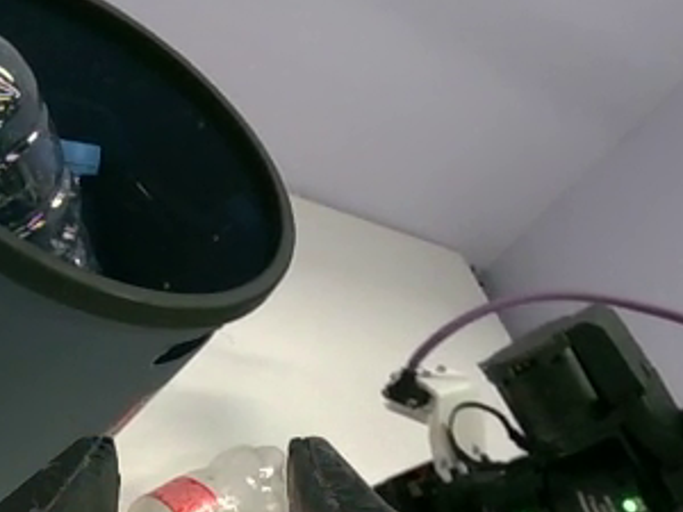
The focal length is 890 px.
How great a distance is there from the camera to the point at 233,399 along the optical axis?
0.672 m

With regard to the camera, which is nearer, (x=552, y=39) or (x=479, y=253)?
(x=552, y=39)

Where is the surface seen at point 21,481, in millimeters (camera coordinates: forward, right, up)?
(342, -129, -91)

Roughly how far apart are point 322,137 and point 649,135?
0.397 meters

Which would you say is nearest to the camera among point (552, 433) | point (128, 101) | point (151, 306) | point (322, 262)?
point (151, 306)

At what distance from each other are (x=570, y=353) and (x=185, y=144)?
21.5cm

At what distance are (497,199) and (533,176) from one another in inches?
1.93

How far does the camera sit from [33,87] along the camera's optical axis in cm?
29.4

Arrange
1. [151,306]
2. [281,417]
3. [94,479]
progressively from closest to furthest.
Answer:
[94,479] < [151,306] < [281,417]

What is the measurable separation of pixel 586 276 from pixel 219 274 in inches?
31.09

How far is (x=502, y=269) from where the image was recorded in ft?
3.927

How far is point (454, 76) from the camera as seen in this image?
957 millimetres

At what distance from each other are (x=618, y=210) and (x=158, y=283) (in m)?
0.791

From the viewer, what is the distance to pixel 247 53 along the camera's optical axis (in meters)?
0.844

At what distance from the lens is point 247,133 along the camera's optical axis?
41.1cm

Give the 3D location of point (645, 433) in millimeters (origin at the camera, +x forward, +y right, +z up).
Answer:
(442, 146, -87)

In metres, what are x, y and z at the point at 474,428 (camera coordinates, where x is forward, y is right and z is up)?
(0.527, 0.077, -0.102)

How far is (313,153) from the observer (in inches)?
37.91

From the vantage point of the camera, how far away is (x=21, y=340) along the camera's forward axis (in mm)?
279

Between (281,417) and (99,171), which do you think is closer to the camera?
(99,171)

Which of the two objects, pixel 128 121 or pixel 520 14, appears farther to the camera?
pixel 520 14

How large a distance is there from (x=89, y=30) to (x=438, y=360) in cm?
60.2

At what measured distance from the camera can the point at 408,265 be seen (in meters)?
1.046
